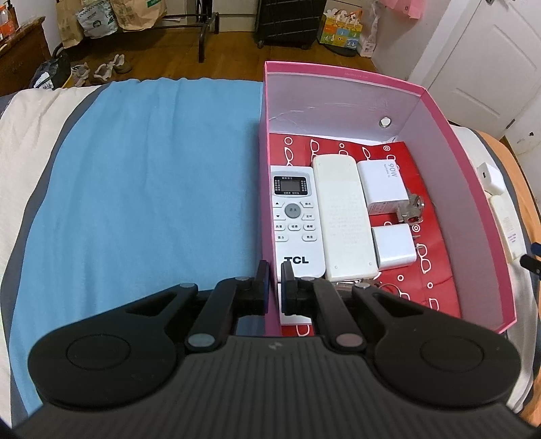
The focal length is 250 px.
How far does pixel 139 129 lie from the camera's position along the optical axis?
0.299 metres

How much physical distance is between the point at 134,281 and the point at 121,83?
0.351m

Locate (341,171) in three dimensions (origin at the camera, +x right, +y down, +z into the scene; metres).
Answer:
(0.071, -0.043, 0.263)

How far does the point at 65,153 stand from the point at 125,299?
9.27 inches

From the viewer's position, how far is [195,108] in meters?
0.329

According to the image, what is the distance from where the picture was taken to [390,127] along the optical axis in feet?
1.004

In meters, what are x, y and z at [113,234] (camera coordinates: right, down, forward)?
(-0.171, 0.024, 0.229)

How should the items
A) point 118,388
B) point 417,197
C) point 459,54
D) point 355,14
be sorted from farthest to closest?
point 355,14 → point 459,54 → point 417,197 → point 118,388

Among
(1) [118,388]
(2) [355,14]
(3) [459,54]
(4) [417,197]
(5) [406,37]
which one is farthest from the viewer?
(2) [355,14]

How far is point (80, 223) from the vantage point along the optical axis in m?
0.226

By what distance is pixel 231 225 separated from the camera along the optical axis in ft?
0.834

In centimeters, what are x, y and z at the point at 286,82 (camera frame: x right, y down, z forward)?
(1.2, -14.0, 24.9)

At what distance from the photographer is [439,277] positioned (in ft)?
0.714

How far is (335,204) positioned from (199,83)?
29.6cm

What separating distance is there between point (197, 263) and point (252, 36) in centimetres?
151.9

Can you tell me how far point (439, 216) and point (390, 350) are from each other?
0.831ft

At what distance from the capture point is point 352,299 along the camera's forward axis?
3.57 inches

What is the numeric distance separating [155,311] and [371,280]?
19.9cm

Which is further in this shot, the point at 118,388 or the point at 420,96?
the point at 420,96

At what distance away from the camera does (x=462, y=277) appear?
0.671ft

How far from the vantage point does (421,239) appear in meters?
0.238

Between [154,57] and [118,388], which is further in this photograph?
[154,57]
